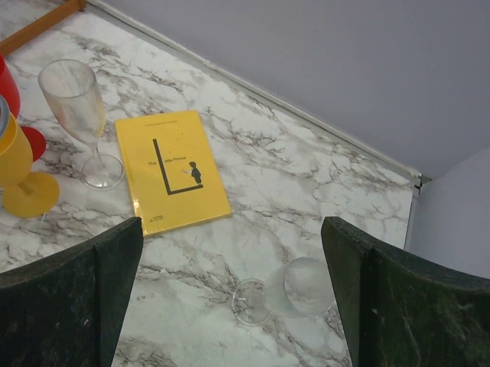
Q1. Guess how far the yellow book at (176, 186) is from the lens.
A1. About 20 inches.

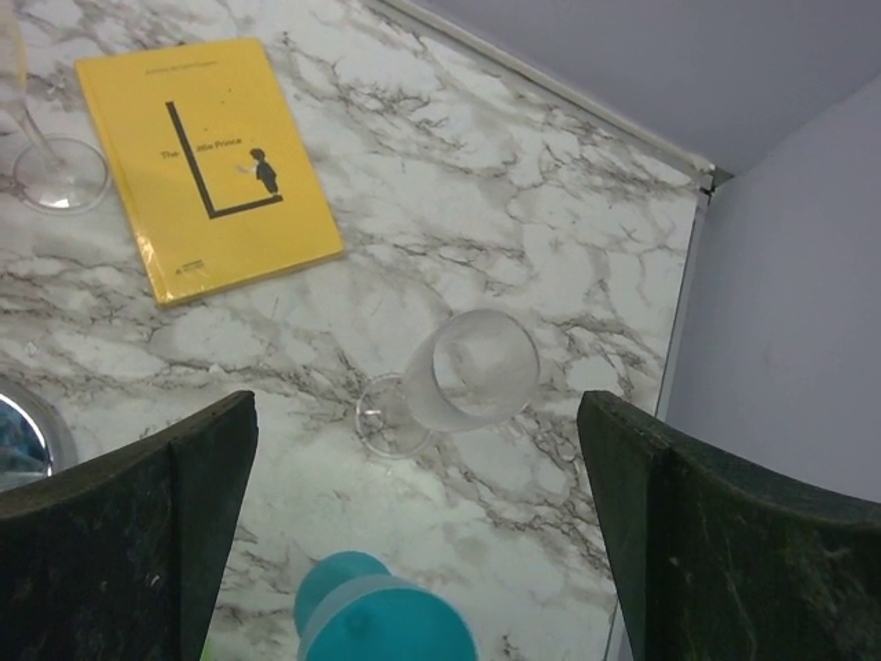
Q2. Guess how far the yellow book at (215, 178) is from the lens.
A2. About 17 inches.

